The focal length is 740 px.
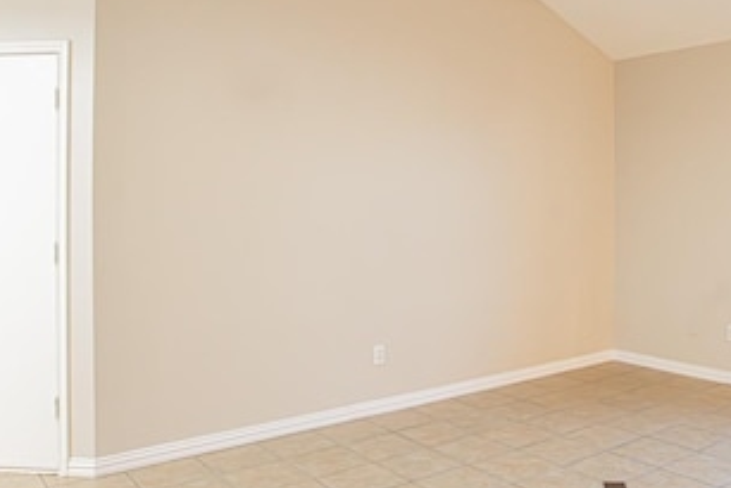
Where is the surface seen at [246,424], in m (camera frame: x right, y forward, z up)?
(-0.62, 4.35, -0.99)

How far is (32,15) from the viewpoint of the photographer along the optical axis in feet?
12.7

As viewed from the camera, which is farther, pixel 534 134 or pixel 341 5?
pixel 534 134

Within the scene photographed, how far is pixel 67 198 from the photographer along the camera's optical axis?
3924mm

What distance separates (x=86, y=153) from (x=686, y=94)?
4.04 metres

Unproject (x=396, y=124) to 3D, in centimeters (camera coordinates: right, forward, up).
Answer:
(21, 475, 77)

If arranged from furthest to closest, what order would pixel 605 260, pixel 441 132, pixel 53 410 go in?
1. pixel 605 260
2. pixel 441 132
3. pixel 53 410

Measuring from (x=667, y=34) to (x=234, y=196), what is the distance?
331 centimetres

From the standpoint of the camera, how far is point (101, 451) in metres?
3.98

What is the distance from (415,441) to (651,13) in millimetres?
3314

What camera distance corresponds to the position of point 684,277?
537 cm

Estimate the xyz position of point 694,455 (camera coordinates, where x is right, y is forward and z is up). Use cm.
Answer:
(173, 376, -112)

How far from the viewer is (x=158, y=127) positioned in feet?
13.2

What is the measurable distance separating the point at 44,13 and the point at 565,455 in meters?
3.45

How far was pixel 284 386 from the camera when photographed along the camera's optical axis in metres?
4.46

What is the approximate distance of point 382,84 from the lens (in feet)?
15.3

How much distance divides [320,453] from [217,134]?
1796 mm

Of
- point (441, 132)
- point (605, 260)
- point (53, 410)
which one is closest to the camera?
point (53, 410)

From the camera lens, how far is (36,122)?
3.94 meters

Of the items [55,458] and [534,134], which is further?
[534,134]

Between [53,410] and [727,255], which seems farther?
[727,255]

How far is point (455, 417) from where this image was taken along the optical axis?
4.64 metres

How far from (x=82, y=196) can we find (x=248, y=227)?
2.75 ft
